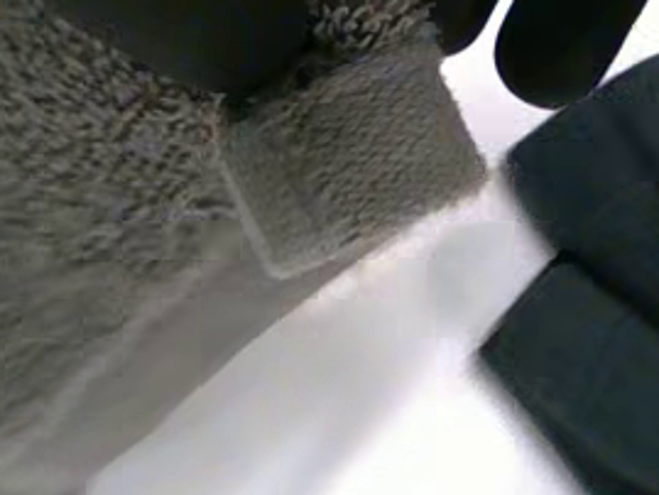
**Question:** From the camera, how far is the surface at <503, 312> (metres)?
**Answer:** The surface at <503, 312> sits about 0.339m away.

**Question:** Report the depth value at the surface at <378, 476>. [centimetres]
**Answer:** About 29.6cm.

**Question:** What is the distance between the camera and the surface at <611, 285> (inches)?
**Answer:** It's about 13.0in away.

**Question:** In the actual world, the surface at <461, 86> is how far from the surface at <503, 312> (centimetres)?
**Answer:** They're about 9.5cm apart.

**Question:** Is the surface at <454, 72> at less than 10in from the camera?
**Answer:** Nope

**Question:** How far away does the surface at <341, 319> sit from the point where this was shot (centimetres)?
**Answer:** 30.9cm from the camera.

